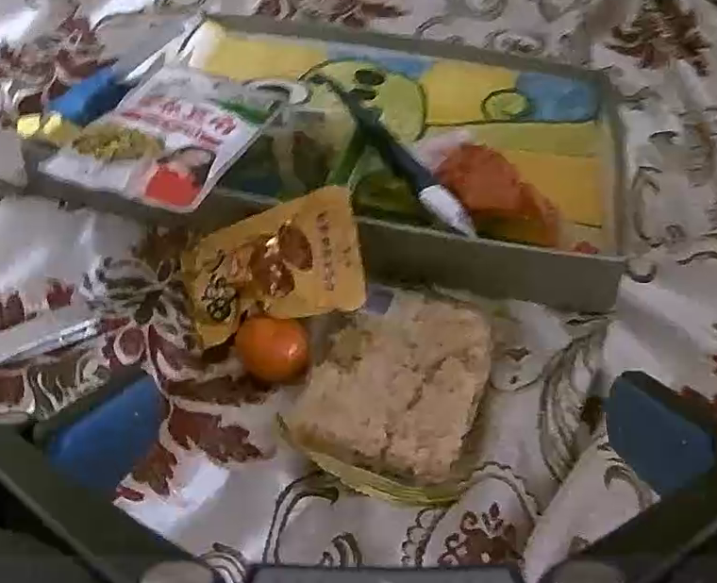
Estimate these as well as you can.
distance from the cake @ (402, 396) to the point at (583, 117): 29.4 cm
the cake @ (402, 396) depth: 29.9 cm
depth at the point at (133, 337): 32.8 cm
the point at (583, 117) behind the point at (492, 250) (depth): 16.1 cm
